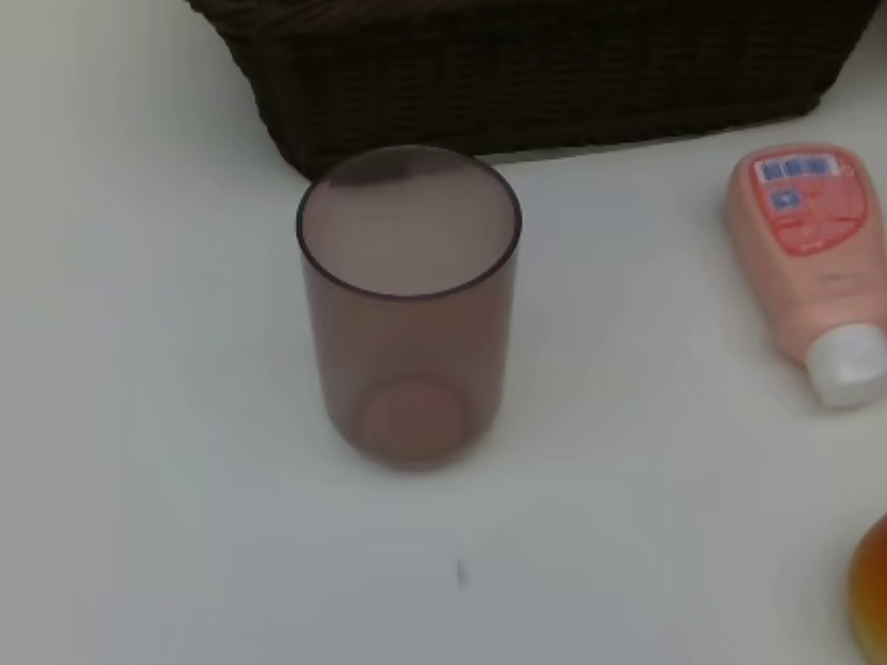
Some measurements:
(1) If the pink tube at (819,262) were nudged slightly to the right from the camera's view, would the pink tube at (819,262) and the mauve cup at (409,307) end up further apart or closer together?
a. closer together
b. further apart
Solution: b
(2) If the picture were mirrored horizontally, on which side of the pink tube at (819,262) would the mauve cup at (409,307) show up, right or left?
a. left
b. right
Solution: b
